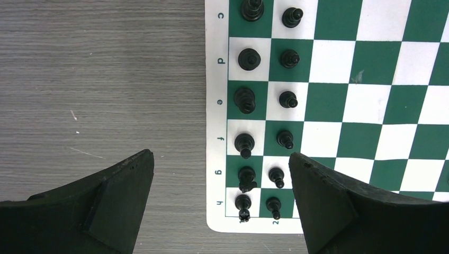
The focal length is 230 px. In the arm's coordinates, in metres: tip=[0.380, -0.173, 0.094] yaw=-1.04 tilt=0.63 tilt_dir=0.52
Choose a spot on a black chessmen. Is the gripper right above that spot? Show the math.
Black chessmen: pixel (292, 16)
Going straight down, the gripper lands at: (221, 128)
Error right in the picture ≈ 0.057 m
Error up in the picture ≈ 0.097 m
Picture right, in the arm's axes = (cos(yaw), sin(yaw)) = (cos(-1.04), sin(-1.04)) = (0.506, -0.862)
Picture up, in the arm's axes = (-sin(yaw), cos(yaw)) = (0.862, 0.506)
Move = error right × picture right + error up × picture up = 0.057 × (0.506, -0.862) + 0.097 × (0.862, 0.506) = (0.112, 0.000) m
Goal = tip + move = (0.380, -0.173) + (0.112, 0.000) = (0.492, -0.173) m
Length of the move = √(0.112² + 0.000²) = 0.112 m
Lined up (within 0.02 m)? 0.112 ≥ 0.02, so no
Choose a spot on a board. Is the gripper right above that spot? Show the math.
Board: pixel (367, 121)
Going straight down, the gripper lands at: (221, 128)
Error right in the picture ≈ 0.141 m
Error up in the picture ≈ 0.007 m
Picture right, in the arm's axes = (cos(yaw), sin(yaw)) = (cos(-1.04), sin(-1.04)) = (0.506, -0.862)
Picture up, in the arm's axes = (-sin(yaw), cos(yaw)) = (0.862, 0.506)
Move = error right × picture right + error up × picture up = 0.141 × (0.506, -0.862) + 0.007 × (0.862, 0.506) = (0.077, -0.118) m
Goal = tip + move = (0.380, -0.173) + (0.077, -0.118) = (0.457, -0.291) m
Length of the move = √(0.077² + (-0.118)²) = 0.141 m
Lined up (within 0.02 m)? 0.141 ≥ 0.02, so no
